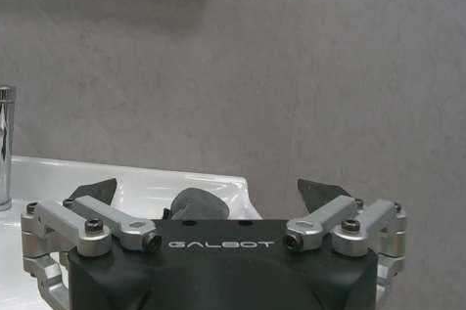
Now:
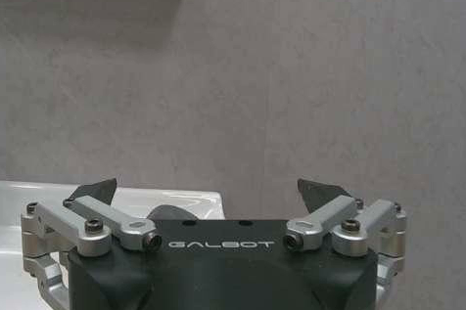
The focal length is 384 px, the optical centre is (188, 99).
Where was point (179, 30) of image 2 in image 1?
[211, 14]
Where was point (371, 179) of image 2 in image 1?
[399, 171]
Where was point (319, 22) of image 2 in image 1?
[354, 8]
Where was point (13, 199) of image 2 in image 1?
[43, 176]
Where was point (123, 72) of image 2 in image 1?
[154, 55]
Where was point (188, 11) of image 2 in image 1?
out of view
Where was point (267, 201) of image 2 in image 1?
[292, 188]
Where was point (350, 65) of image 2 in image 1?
[384, 54]
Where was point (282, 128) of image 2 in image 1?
[310, 116]
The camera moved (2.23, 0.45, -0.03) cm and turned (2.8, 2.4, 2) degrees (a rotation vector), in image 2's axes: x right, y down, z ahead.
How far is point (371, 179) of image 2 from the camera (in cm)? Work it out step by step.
In image 1: (399, 171)
Lens distortion: small
Without the rotation = (399, 171) rotated by (-2.8, -2.4, -2) degrees = (383, 182)
Shift in x = 383 − 371 = 12 px
Pixels from centre = 383 − 188 = 195 px
Depth = (focal length × move right − pixels from centre × move ahead) ÷ shift = (384 × 2.23 − 195 × (-0.03)) ÷ 12 = (856.32 − (-5.85)) ÷ 12 = 862.17 ÷ 12 = 71.8 cm
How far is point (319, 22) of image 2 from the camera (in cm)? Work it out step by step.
In image 1: (354, 8)
Lens distortion: small
Without the rotation = (354, 8) rotated by (-2.8, -2.4, -2) degrees = (331, 24)
Shift in x = 331 − 319 = 12 px
Pixels from centre = 331 − 188 = 143 px
Depth = (focal length × move right − pixels from centre × move ahead) ÷ shift = (384 × 2.23 − 143 × (-0.03)) ÷ 12 = (856.32 − (-4.29)) ÷ 12 = 860.61 ÷ 12 = 71.7 cm
